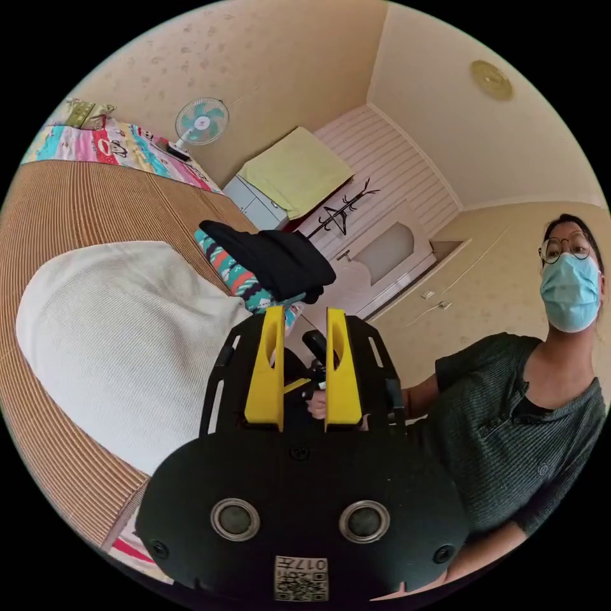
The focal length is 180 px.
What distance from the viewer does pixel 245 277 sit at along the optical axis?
1.639ft

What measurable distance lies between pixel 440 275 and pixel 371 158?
200.9 centimetres

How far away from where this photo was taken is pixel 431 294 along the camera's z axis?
1.382m

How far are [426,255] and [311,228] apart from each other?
71.00 inches

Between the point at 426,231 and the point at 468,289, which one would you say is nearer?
the point at 468,289

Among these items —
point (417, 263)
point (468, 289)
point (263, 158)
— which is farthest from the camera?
point (417, 263)

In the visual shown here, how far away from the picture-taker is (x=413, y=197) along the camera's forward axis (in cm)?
210.5

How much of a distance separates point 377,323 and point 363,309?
0.964 metres

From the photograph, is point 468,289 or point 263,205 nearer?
point 468,289

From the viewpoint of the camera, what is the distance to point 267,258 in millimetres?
545

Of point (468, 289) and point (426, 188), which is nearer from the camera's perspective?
point (468, 289)

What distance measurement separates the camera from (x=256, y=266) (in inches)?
20.00

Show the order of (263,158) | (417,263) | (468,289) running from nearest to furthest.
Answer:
(468,289) → (263,158) → (417,263)

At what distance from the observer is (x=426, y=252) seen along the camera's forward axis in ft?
7.652

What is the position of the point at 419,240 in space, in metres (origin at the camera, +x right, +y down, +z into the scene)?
(1.682, -1.083, 2.284)

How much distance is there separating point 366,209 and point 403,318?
168.3cm

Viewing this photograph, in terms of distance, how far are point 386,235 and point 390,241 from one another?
0.107 metres

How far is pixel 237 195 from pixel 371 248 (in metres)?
1.936

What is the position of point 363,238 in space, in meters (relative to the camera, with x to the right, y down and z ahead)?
(0.772, -1.039, 2.326)

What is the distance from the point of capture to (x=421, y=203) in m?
2.125

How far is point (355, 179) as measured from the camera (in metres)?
2.085

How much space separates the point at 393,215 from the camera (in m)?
2.194

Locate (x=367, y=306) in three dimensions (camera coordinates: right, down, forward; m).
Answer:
(0.901, -0.091, 2.660)
